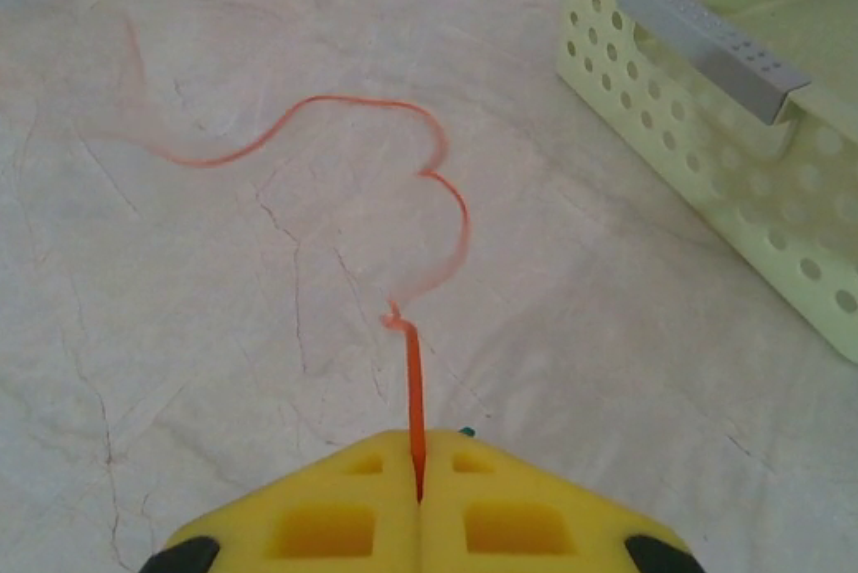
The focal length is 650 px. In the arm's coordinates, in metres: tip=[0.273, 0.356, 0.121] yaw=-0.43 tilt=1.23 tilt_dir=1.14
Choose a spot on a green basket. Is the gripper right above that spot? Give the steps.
Green basket: pixel (715, 40)
Going straight down, the gripper lands: below the image
Gap right in the image ≈ 0.095 m
Gap up in the image ≈ 0.143 m
Image right, in the arm's axes = (cos(yaw), sin(yaw)) = (cos(-0.43), sin(-0.43)) = (0.909, -0.417)
Image up, in the arm's axes = (-sin(yaw), cos(yaw)) = (0.417, 0.909)
Move = gap right × image right + gap up × image up = 0.095 × (0.909, -0.417) + 0.143 × (0.417, 0.909) = (0.146, 0.090) m
Target = tip + move = (0.273, 0.356) + (0.146, 0.090) = (0.419, 0.446) m
Distance to move = √(0.146² + 0.090²) = 0.172 m
Lined up (within 0.02 m)? 0.172 ≥ 0.02, so no
